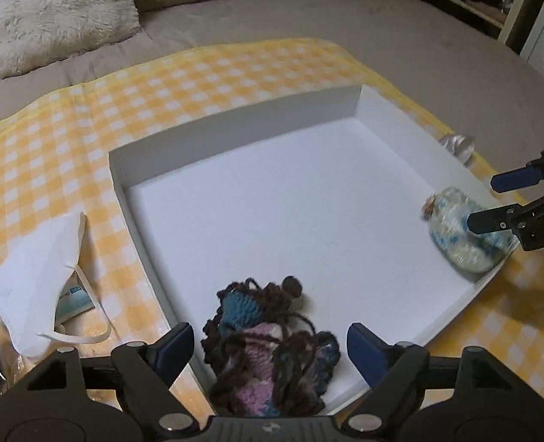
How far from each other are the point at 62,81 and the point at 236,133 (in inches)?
14.83

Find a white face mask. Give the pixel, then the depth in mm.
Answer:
(39, 279), 204 mm

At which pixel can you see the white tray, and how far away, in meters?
[228,130], 0.322 meters

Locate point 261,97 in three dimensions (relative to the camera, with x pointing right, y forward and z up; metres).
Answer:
(-0.014, 0.417, 0.170)

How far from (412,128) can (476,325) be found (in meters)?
0.225

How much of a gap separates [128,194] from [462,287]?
33.2cm

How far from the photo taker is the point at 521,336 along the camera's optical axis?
0.236 m

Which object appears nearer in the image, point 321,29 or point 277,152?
point 277,152

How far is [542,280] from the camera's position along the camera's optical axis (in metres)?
0.277

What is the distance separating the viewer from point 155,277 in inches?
9.06

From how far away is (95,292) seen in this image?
228 mm

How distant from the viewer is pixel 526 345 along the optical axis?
0.231 meters

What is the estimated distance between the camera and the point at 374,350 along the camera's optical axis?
104mm

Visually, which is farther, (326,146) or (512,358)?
(326,146)

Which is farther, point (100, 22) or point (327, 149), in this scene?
point (100, 22)

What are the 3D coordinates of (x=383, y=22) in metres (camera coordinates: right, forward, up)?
(0.314, 0.753, 0.577)

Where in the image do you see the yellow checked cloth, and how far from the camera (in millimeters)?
[57,125], 355 millimeters

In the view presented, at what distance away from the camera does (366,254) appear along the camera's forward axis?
0.274 meters

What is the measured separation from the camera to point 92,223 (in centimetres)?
27.0

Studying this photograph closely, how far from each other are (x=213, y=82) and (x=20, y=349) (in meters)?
0.408
